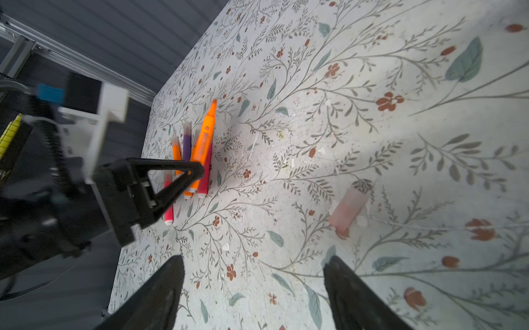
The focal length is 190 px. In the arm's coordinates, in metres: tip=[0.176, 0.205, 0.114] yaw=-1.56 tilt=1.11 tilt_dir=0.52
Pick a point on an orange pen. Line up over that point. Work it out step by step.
Orange pen: at (199, 155)
Going straight down, the gripper lands at: (335, 259)
Gap right in the picture ≈ -0.128 m
Gap up in the picture ≈ 0.114 m
Picture right, in the arm's axes = (cos(yaw), sin(yaw)) = (cos(-1.56), sin(-1.56)) = (0.011, -1.000)
Picture up, in the arm's axes = (-sin(yaw), cos(yaw)) = (1.000, 0.011)
Move = gap right × picture right + gap up × picture up = -0.128 × (0.011, -1.000) + 0.114 × (1.000, 0.011) = (0.113, 0.129) m
Target = tip + move = (0.176, 0.205) + (0.113, 0.129) = (0.289, 0.334) m
Distance to move = √(0.113² + 0.129²) = 0.171 m
Lined up already (within 0.02 m)? 0.171 ≥ 0.02, so no
